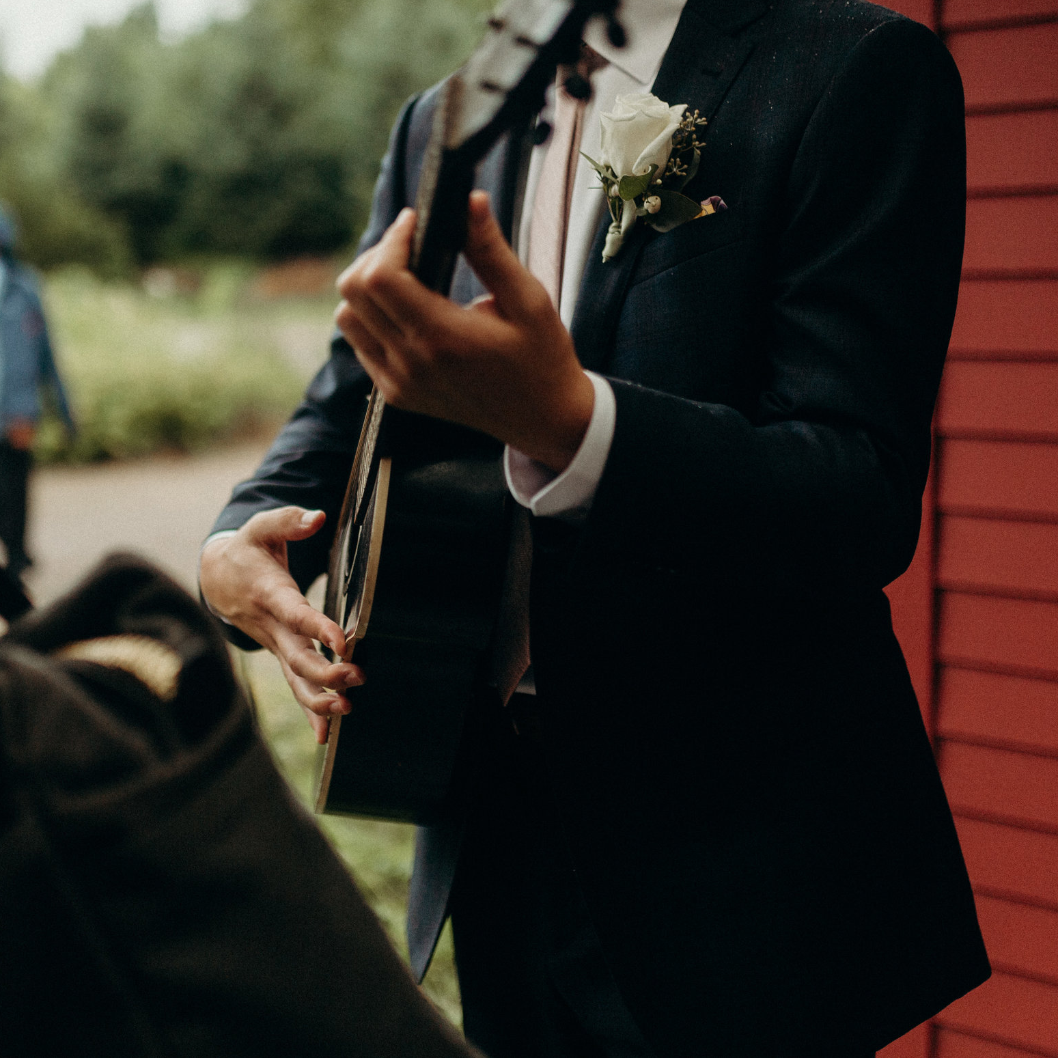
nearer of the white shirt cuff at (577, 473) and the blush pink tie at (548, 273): white shirt cuff
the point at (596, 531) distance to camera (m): 1.1
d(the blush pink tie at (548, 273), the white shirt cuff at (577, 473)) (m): 0.3
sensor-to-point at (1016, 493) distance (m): 1.9
